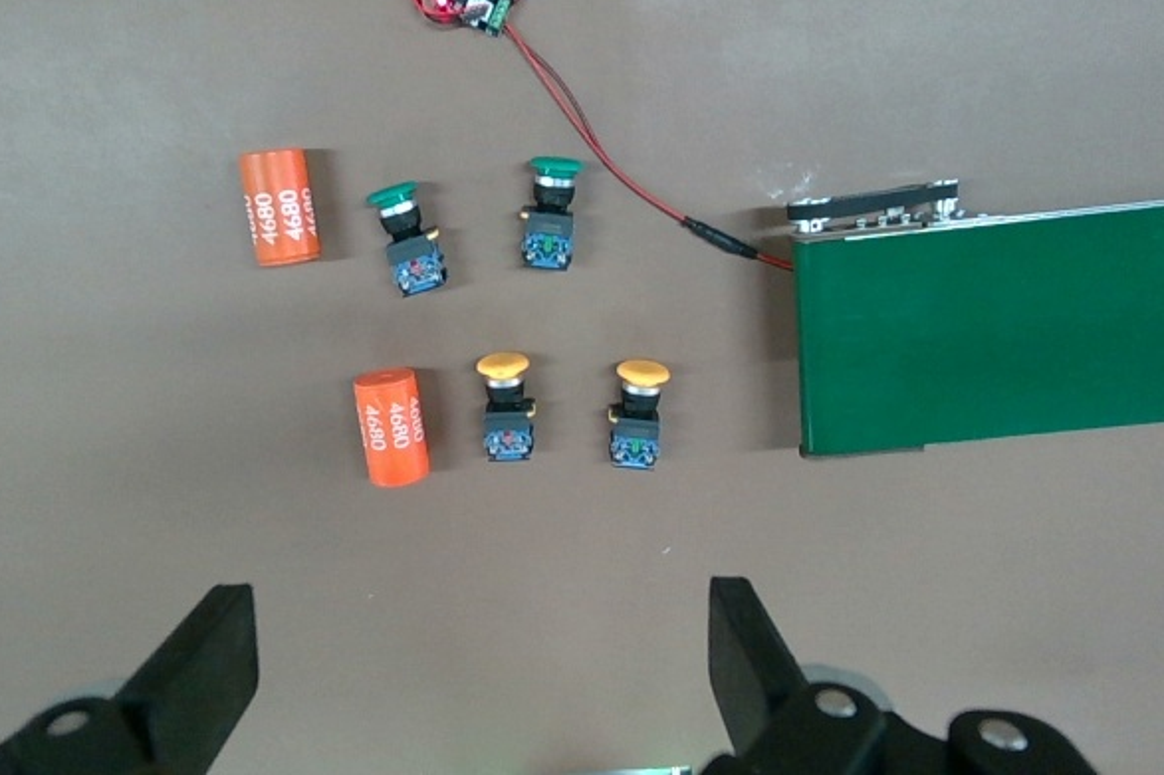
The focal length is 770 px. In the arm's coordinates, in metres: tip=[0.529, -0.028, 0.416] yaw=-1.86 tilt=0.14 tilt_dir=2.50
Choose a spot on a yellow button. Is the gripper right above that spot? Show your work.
Yellow button: pixel (641, 373)
Going straight down, the gripper lands at: (548, 272)
Error right in the image ~ 0.067 m
Error up in the image ~ -0.075 m
Image right, in the arm's axes = (cos(yaw), sin(yaw)) = (cos(-1.86), sin(-1.86)) = (-0.285, -0.958)
Image up, in the arm's axes = (-sin(yaw), cos(yaw)) = (0.958, -0.285)
Move = error right * image right + error up * image up = 0.067 * (-0.285, -0.958) + (-0.075) * (0.958, -0.285) = (-0.091, -0.043) m
Target = tip + move = (0.529, -0.028) + (-0.091, -0.043) = (0.438, -0.071) m
Length of the move = sqrt((-0.091)**2 + (-0.043)**2) = 0.101 m
Lined up (within 0.02 m)? 0.101 >= 0.02, so no
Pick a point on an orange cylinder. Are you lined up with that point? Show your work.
Orange cylinder: pixel (276, 175)
Going straight down, the gripper lands at: (548, 272)
Error right in the image ~ -0.187 m
Error up in the image ~ 0.074 m
Image right, in the arm's axes = (cos(yaw), sin(yaw)) = (cos(-1.86), sin(-1.86)) = (-0.285, -0.958)
Image up, in the arm's axes = (-sin(yaw), cos(yaw)) = (0.958, -0.285)
Move = error right * image right + error up * image up = -0.187 * (-0.285, -0.958) + 0.074 * (0.958, -0.285) = (0.124, 0.158) m
Target = tip + move = (0.529, -0.028) + (0.124, 0.158) = (0.653, 0.130) m
Length of the move = sqrt(0.124**2 + 0.158**2) = 0.201 m
Lined up (within 0.02 m)? 0.201 >= 0.02, so no
